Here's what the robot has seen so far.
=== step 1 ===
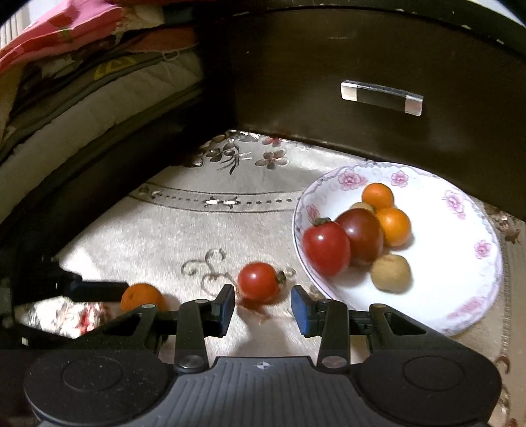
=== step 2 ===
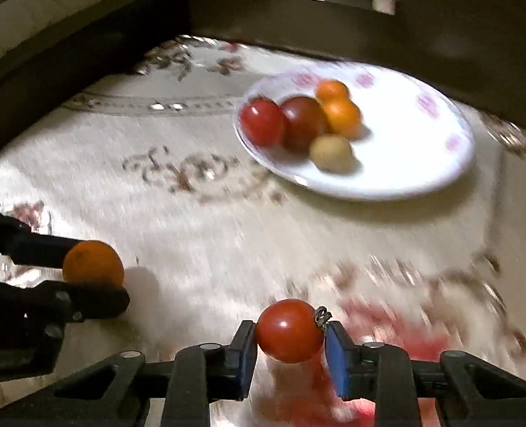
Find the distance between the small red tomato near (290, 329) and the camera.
~12.6 cm

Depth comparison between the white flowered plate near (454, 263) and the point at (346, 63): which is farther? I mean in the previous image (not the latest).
the point at (346, 63)

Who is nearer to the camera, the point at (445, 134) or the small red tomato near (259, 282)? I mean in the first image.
the small red tomato near (259, 282)

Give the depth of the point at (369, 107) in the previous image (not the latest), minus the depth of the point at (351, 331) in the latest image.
4.8 cm

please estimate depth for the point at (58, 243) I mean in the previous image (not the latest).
~22.0 cm

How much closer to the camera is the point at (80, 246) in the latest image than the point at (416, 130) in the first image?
3.7 cm

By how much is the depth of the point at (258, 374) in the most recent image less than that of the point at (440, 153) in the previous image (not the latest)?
3.9 cm

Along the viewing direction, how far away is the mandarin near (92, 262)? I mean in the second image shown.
~17.0 cm

